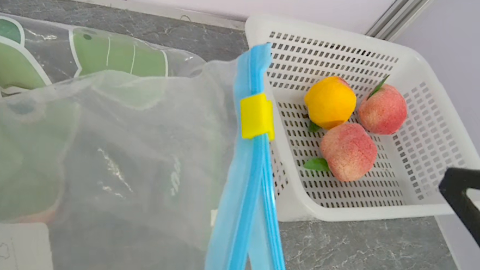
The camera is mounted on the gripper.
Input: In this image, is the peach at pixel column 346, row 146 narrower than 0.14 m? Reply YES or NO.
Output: YES.
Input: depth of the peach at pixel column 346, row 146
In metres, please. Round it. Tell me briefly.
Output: Close to 0.49 m.
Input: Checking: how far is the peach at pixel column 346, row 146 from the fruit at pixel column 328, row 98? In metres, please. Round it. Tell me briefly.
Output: ~0.08 m
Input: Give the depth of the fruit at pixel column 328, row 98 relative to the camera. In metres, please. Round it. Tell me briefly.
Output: 0.52 m, roughly.
